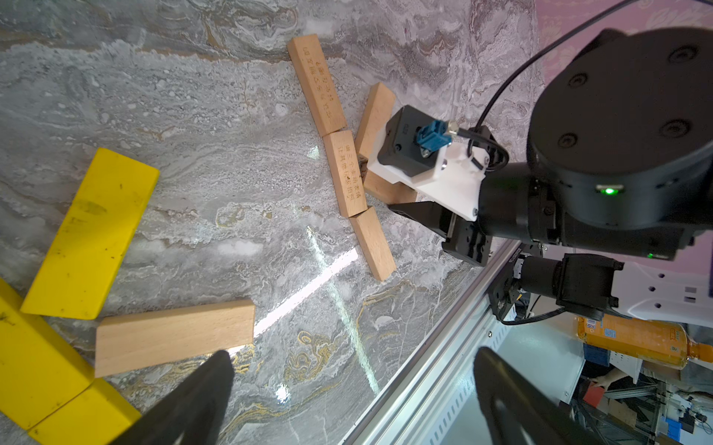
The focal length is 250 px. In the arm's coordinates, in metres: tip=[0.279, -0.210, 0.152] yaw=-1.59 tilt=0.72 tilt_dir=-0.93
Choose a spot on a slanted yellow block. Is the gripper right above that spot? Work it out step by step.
Slanted yellow block: at (90, 235)
Spot straight below the gripper: (259, 275)
Gap right in the image: about -0.095 m
Gap up in the image: about 0.040 m
Image right, in the arm's axes = (cos(yaw), sin(yaw)) = (cos(-1.59), sin(-1.59)) = (-0.019, -1.000)
Image up, in the arm's axes = (-sin(yaw), cos(yaw)) = (1.000, -0.019)
Move = gap right * image right + gap up * image up = -0.095 * (-0.019, -1.000) + 0.040 * (1.000, -0.019) = (0.042, 0.094) m
New position = tip + move = (0.279, -0.210) + (0.042, 0.094) = (0.321, -0.116) m
Length of the move = sqrt(0.042^2 + 0.094^2) = 0.103 m
Lined up (within 0.02 m)? 0.103 >= 0.02, so no
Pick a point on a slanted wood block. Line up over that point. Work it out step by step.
Slanted wood block: at (173, 338)
Spot straight below the gripper: (259, 275)
Gap right in the image: about -0.059 m
Gap up in the image: about -0.027 m
Image right, in the arm's axes = (cos(yaw), sin(yaw)) = (cos(-1.59), sin(-1.59)) = (-0.019, -1.000)
Image up, in the arm's axes = (-sin(yaw), cos(yaw)) = (1.000, -0.019)
Move = gap right * image right + gap up * image up = -0.059 * (-0.019, -1.000) + (-0.027) * (1.000, -0.019) = (-0.026, 0.060) m
New position = tip + move = (0.279, -0.210) + (-0.026, 0.060) = (0.253, -0.150) m
Length of the move = sqrt((-0.026)^2 + 0.060^2) = 0.065 m
Lined up before the move (within 0.02 m)? 0.065 >= 0.02, so no
